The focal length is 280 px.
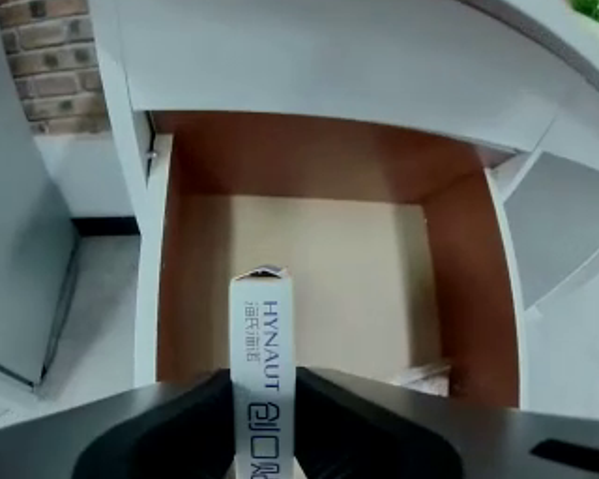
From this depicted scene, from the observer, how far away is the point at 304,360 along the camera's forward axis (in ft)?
0.832

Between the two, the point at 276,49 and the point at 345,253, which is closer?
the point at 276,49

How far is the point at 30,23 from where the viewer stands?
1.103 feet

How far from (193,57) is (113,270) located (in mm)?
843

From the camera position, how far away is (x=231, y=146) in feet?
0.661

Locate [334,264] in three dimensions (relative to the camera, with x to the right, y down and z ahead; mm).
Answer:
(35, 25, 284)

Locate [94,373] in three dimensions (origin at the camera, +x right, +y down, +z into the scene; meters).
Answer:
(-0.593, 0.405, 0.654)

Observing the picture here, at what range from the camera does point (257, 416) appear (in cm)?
8.9

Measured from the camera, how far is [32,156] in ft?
1.597

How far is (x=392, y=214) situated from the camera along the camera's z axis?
31.5 cm

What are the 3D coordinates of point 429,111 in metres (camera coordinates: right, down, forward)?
(0.083, -0.080, 0.166)

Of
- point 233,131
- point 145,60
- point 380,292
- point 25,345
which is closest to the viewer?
point 145,60

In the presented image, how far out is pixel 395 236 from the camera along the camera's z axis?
1.013ft

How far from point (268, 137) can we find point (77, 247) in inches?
34.78

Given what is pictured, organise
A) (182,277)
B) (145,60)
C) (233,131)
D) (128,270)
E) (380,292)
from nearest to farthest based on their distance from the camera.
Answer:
(145,60) → (233,131) → (182,277) → (380,292) → (128,270)

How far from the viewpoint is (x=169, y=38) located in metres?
0.104

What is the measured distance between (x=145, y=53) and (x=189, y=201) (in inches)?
6.80

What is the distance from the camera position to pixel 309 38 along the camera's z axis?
0.120 meters

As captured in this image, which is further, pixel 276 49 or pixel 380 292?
pixel 380 292

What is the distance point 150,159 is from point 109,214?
2.548ft

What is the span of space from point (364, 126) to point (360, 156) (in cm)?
4.0

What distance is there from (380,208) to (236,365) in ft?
0.856

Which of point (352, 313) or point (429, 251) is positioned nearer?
point (352, 313)
